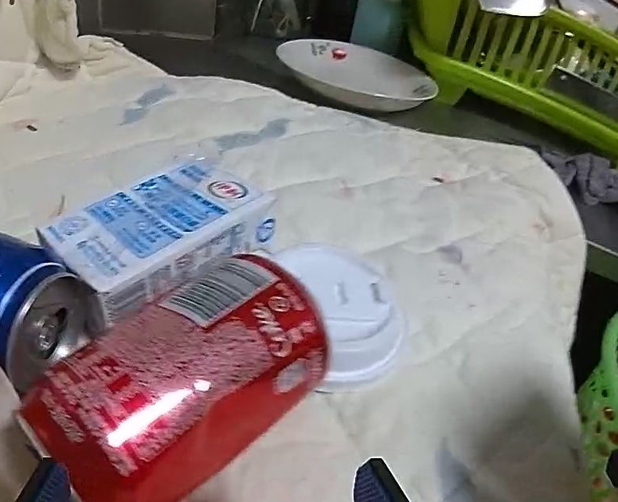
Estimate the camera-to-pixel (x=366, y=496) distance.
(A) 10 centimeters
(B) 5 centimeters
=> A
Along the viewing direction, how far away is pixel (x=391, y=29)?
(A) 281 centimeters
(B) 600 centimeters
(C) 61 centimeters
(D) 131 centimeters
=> C
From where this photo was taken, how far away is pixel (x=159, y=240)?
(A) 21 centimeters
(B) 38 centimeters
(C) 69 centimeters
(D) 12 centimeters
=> A
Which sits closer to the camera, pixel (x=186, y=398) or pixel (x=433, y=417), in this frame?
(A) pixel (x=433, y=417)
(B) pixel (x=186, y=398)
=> B
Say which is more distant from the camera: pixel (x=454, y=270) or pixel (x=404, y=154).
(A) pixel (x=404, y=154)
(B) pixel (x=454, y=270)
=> A
